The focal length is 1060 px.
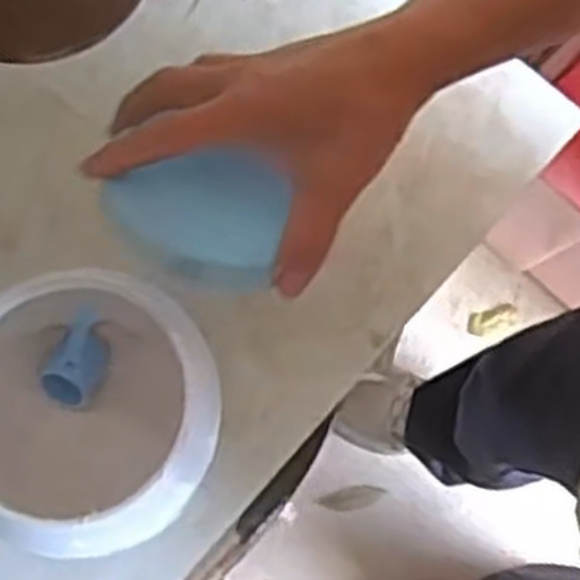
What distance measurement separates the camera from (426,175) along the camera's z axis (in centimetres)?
68.7

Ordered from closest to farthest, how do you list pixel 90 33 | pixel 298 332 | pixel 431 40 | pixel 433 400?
pixel 431 40 → pixel 90 33 → pixel 298 332 → pixel 433 400

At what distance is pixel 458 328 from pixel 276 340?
811mm

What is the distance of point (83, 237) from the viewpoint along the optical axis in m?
0.683

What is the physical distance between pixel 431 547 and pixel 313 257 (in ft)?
3.168

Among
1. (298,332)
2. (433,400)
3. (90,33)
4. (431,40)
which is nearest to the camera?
(431,40)

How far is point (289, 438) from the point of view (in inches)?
25.66

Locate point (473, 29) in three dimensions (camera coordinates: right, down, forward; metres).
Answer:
(0.079, -0.111, 0.447)

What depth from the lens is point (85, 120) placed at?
2.279 ft

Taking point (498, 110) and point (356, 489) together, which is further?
point (356, 489)

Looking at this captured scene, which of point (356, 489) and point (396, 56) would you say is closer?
point (396, 56)

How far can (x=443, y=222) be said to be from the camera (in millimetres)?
677

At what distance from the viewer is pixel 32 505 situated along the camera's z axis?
589mm

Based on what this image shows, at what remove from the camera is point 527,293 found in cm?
143.6

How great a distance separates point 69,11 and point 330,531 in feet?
3.036

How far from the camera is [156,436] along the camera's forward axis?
61.2 cm

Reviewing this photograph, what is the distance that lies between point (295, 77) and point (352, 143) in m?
0.039

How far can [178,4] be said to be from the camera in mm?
714

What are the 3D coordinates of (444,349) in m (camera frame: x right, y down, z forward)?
(0.206, 0.079, 1.440)

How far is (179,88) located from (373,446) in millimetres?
933

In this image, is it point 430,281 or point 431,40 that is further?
point 430,281

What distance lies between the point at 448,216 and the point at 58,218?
0.251m

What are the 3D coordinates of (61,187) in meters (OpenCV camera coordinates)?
(-0.149, -0.066, 0.684)
